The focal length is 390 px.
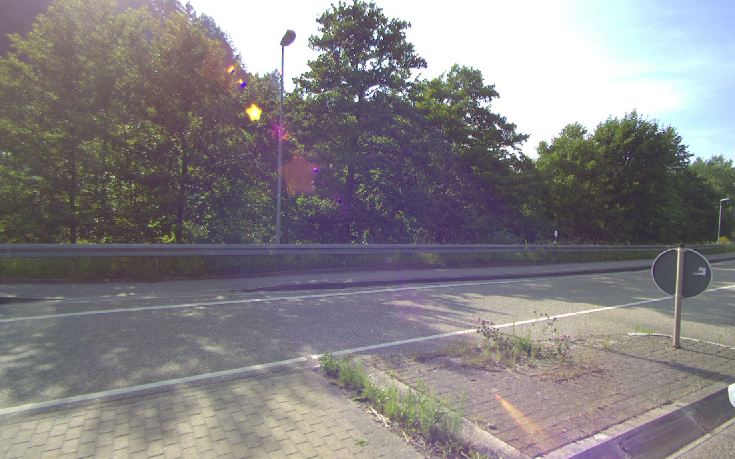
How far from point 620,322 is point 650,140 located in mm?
30170

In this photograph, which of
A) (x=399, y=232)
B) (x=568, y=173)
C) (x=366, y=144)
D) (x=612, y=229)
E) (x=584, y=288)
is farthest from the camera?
(x=612, y=229)

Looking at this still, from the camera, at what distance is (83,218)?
1117 centimetres

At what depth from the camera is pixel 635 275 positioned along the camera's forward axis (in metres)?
13.8

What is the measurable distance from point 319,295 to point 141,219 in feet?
24.1

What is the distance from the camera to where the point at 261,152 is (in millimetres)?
14220

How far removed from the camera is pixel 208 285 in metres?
9.62

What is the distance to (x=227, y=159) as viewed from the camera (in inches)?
465

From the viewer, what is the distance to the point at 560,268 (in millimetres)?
15019

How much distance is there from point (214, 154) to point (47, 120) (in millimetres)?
4491

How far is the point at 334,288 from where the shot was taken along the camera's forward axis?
31.7ft

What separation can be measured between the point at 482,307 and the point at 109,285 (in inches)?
330

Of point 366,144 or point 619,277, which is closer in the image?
point 619,277

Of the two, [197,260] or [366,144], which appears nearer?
[197,260]

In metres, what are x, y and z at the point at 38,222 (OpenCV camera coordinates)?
(-10.78, -0.24, 12.87)

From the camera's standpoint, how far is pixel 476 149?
2373 cm

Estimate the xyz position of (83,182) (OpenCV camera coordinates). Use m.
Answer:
(-8.97, -1.43, 12.42)

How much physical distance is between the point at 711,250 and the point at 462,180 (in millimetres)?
21484

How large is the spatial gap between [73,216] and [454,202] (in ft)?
60.0

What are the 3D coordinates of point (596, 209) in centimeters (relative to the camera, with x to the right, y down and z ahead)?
(1680, -139, 2899)

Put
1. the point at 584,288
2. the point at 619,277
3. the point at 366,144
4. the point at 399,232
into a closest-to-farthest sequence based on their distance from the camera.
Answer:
1. the point at 584,288
2. the point at 619,277
3. the point at 399,232
4. the point at 366,144

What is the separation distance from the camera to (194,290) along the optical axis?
9.06 metres

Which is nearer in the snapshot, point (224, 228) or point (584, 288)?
point (584, 288)
